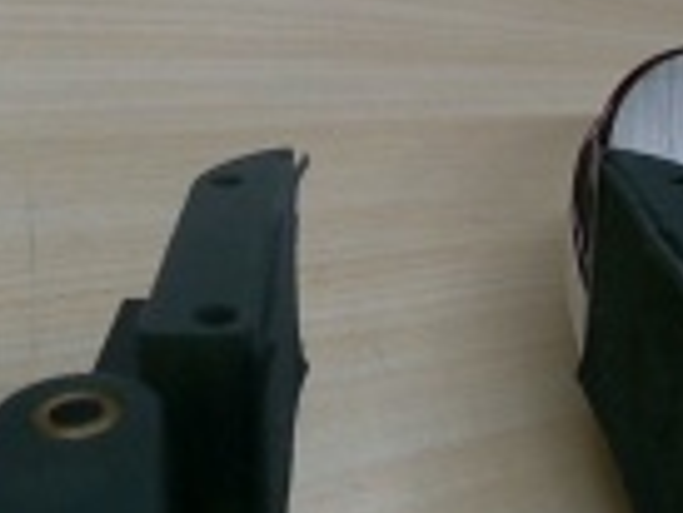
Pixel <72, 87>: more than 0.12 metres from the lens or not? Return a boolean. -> true
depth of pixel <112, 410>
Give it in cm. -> The camera is 7.1 centimetres from pixel <112, 410>.
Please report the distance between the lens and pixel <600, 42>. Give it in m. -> Close to 0.308 metres.
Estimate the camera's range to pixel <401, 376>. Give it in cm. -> Its depth is about 19.0 centimetres.
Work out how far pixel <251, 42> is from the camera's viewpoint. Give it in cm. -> Somewhere near 24.4 centimetres.
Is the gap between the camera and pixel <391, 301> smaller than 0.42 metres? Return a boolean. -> true
